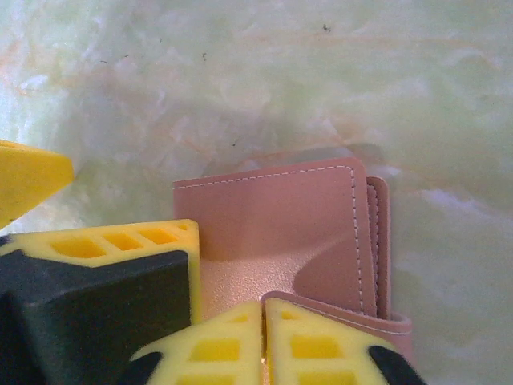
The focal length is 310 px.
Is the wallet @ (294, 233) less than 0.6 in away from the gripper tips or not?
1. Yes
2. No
2
